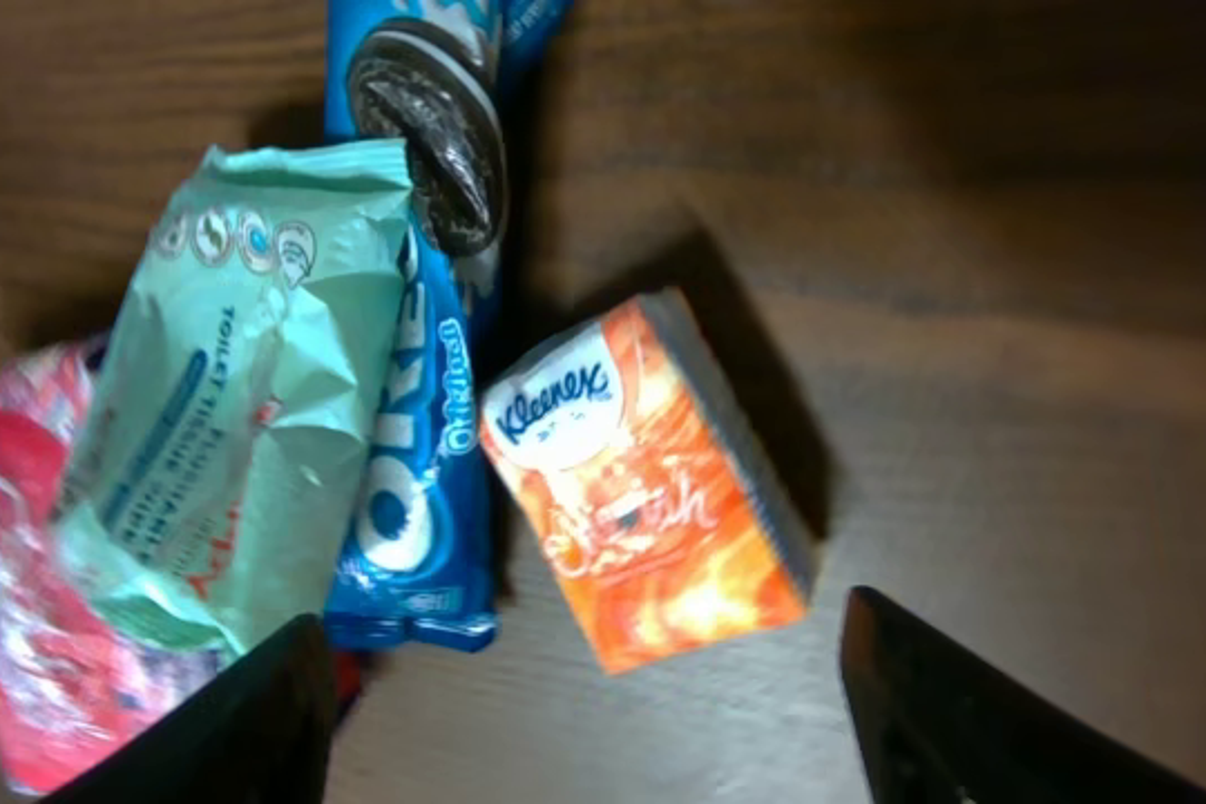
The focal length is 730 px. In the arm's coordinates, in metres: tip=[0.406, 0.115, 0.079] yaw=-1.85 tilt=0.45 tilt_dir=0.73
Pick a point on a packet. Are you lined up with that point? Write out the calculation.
Packet: at (615, 436)
Spot straight below the gripper: (676, 519)
Error right in the picture ≈ -0.013 m
Error up in the picture ≈ 0.016 m
Picture right, in the arm's axes = (cos(yaw), sin(yaw)) = (cos(-1.85), sin(-1.85)) = (-0.276, -0.961)
Picture up, in the arm's axes = (-sin(yaw), cos(yaw)) = (0.961, -0.276)
Move = error right × picture right + error up × picture up = -0.013 × (-0.276, -0.961) + 0.016 × (0.961, -0.276) = (0.019, 0.008) m
New position = tip + move = (0.406, 0.115) + (0.019, 0.008) = (0.425, 0.123) m
Length of the move = √(0.019² + 0.008²) = 0.021 m
Lined up (within 0.02 m)? 0.021 ≥ 0.02, so no
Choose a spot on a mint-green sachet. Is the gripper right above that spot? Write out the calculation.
Mint-green sachet: at (219, 456)
Spot straight below the gripper: (676, 519)
Error right in the picture ≈ -0.094 m
Error up in the picture ≈ 0.009 m
Picture right, in the arm's axes = (cos(yaw), sin(yaw)) = (cos(-1.85), sin(-1.85)) = (-0.276, -0.961)
Picture up, in the arm's axes = (-sin(yaw), cos(yaw)) = (0.961, -0.276)
Move = error right × picture right + error up × picture up = -0.094 × (-0.276, -0.961) + 0.009 × (0.961, -0.276) = (0.035, 0.088) m
New position = tip + move = (0.406, 0.115) + (0.035, 0.088) = (0.441, 0.203) m
Length of the move = √(0.035² + 0.088²) = 0.095 m
Lined up (within 0.02 m)? 0.095 ≥ 0.02, so no
